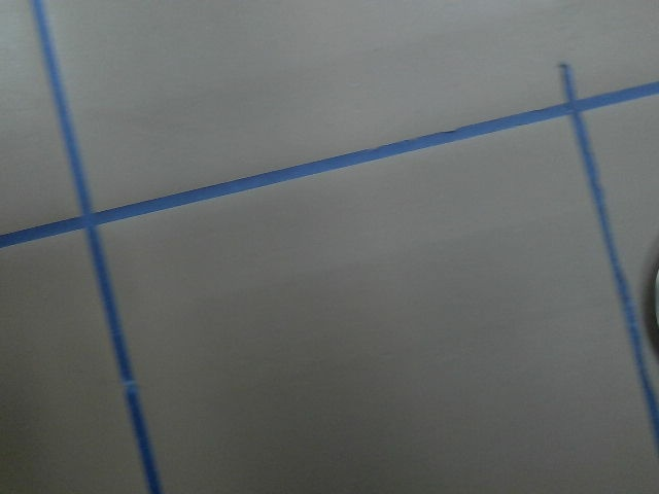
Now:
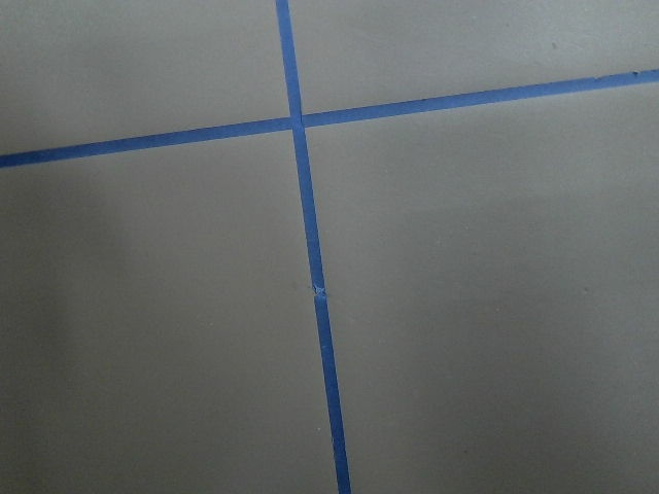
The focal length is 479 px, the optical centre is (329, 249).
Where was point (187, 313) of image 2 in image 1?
[1, 422]
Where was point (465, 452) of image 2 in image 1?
out of view
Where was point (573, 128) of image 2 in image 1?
[356, 195]
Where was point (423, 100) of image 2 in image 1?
[209, 185]
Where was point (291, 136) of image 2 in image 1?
[84, 235]
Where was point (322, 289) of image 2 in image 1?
[132, 382]
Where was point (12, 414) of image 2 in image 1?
out of view
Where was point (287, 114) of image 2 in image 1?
[77, 214]
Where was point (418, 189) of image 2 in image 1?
[215, 272]
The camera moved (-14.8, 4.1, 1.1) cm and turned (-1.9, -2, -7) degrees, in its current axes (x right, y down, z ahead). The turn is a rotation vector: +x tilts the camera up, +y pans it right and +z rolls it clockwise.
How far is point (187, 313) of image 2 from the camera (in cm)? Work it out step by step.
Match in image 1: (1, 422)
Lens distortion: small
With the camera's turn undone = (1, 422) rotated by (1.9, 2, 7) degrees = (11, 362)
Shift in x = 11 - 187 = -176 px
Pixels from centre = 11 - 329 = -318 px
Depth = (focal length * move right - pixels from centre * move ahead) / shift = (479 * (-14.8) - (-318) * 1.1) / (-176) = (-7089.2 - (-349.8)) / (-176) = -6739.4 / (-176) = 38.3 cm
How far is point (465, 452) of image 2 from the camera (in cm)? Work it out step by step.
Match in image 1: out of view, so can't triangulate
Estimated depth ~ 37.7 cm
